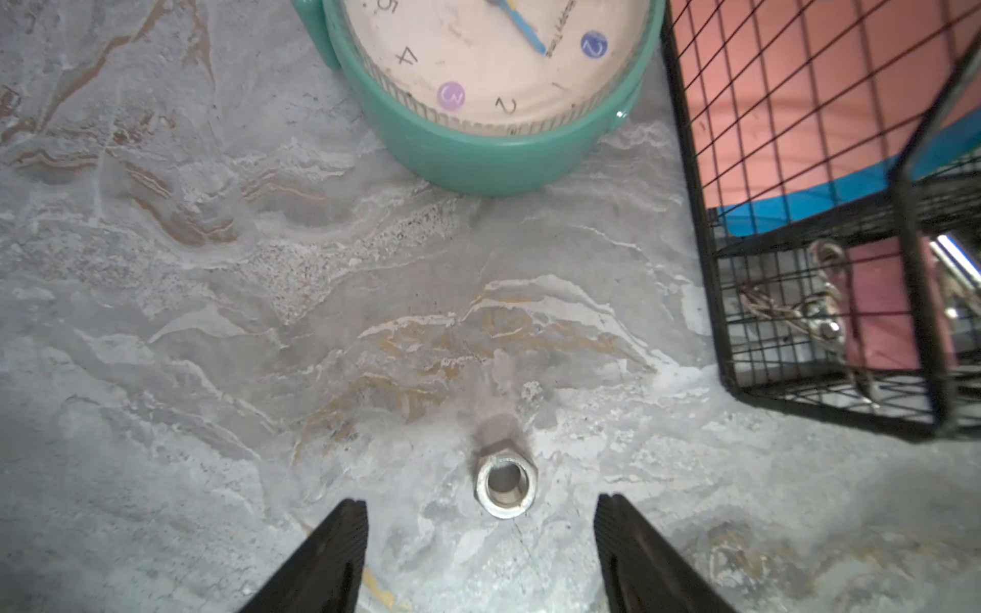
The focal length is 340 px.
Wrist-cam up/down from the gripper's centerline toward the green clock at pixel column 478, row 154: Up
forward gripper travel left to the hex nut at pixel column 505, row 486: 3.3 centimetres
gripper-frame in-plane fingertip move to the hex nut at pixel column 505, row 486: 1.0 centimetres to the right and 3.4 centimetres down
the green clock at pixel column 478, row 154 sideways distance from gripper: 0.1 centimetres to the left
